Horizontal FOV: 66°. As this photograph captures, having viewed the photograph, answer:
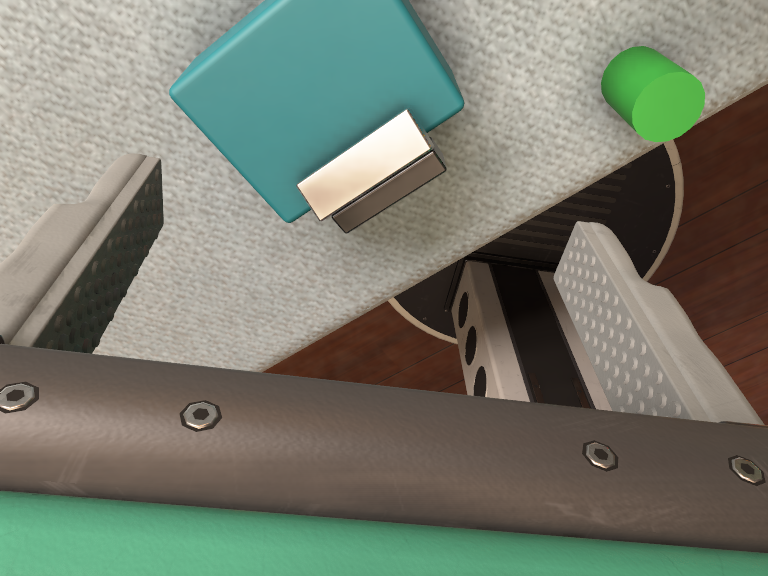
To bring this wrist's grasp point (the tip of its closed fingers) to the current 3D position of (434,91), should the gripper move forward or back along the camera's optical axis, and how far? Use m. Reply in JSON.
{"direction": "forward", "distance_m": 0.183}

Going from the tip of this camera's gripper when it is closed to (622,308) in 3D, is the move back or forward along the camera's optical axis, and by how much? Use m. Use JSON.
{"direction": "back", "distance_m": 0.029}

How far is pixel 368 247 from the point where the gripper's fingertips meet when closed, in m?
0.327

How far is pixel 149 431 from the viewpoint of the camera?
0.068 m

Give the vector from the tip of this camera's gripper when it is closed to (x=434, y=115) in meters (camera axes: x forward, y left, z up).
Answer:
(0.192, -0.033, 0.085)

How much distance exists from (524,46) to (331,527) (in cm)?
40.0

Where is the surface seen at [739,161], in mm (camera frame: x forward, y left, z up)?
(1303, -777, 276)

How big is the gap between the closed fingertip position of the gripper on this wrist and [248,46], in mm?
215

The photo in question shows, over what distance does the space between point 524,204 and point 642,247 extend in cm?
73.3

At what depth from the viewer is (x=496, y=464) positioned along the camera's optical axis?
0.073m

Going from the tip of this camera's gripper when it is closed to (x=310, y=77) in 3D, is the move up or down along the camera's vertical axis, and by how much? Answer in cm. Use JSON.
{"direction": "up", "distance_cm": 10.2}

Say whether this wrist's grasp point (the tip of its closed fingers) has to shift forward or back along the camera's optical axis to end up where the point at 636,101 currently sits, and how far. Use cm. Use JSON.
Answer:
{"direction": "forward", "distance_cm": 20.0}

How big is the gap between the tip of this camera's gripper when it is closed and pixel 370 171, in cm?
20.0

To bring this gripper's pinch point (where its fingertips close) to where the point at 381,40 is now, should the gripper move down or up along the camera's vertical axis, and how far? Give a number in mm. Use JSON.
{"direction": "up", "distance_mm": 119}

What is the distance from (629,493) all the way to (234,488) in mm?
47

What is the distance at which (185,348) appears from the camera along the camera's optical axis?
0.549 metres

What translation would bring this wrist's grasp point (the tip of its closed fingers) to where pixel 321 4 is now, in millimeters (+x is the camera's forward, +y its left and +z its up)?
(155, 30, 133)

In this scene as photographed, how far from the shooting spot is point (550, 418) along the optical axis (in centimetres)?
8.1

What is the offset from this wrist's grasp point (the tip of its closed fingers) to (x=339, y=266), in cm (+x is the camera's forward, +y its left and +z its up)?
(33.7, 3.4, 0.0)

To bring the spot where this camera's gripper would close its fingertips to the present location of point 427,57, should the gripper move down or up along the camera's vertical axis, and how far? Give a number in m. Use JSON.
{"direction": "up", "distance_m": 0.112}
